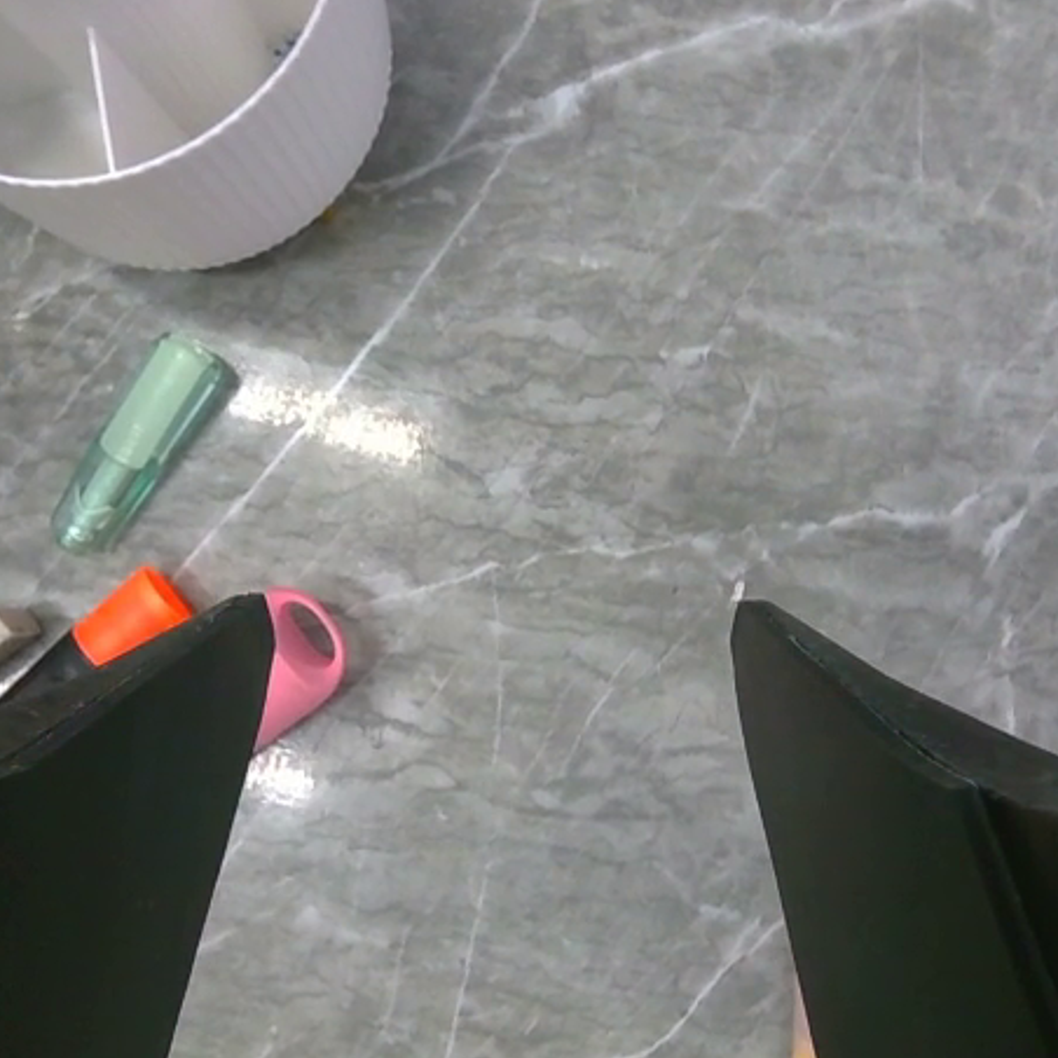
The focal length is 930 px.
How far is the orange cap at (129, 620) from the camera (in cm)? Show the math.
Real size ≈ 3.6 cm
Endpoints: (85, 657), (172, 586)
Size in the image = √((172 - 85)² + (657 - 586)²) = 112 px
Distance from the camera = focal length × real size / size in the image = 930 × 3.6 / 112 = 29.9 cm
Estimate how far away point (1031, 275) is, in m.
0.319
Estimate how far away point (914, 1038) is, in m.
0.081
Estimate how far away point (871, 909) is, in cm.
8.8
